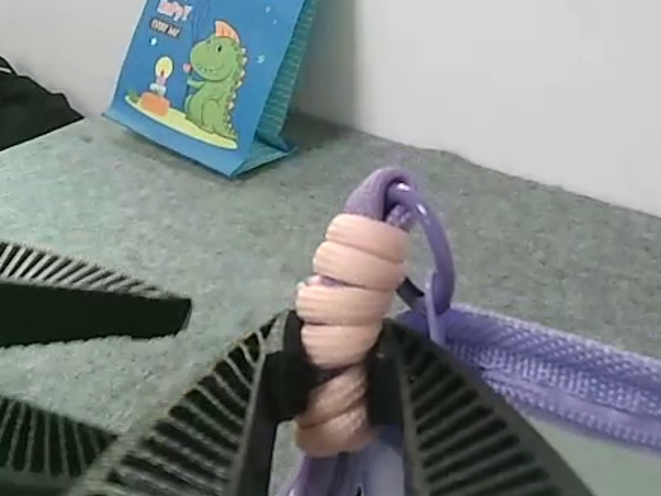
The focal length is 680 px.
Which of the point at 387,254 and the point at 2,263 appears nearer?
the point at 387,254

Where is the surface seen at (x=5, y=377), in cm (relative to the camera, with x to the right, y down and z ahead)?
(-19.3, 7.6, 43.3)

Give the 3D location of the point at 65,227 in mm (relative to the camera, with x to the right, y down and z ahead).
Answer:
(-209, -17, 565)

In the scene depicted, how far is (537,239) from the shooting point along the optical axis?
1.637 ft

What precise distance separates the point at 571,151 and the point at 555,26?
103 mm

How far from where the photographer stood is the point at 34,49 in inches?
39.46

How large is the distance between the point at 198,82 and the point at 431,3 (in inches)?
8.79

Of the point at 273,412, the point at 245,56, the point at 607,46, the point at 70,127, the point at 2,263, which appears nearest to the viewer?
the point at 273,412

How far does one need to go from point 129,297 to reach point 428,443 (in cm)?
11.9

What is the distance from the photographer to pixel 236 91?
0.605m

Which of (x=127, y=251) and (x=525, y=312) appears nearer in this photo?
(x=525, y=312)

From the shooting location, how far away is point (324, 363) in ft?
0.399

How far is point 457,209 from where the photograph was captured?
0.541 m

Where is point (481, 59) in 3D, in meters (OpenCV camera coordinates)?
(0.126, -0.157, 0.552)

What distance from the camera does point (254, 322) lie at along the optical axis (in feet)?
1.472

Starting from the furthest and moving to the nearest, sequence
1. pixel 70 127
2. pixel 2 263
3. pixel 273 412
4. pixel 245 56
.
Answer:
pixel 70 127 → pixel 245 56 → pixel 2 263 → pixel 273 412

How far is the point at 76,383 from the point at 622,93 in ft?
1.378

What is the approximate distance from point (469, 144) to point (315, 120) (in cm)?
17.3

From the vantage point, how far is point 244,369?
11.7 cm

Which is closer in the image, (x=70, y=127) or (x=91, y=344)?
(x=91, y=344)

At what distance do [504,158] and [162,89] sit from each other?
32.5cm

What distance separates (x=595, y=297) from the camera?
0.442 meters

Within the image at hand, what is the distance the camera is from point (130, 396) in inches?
16.13
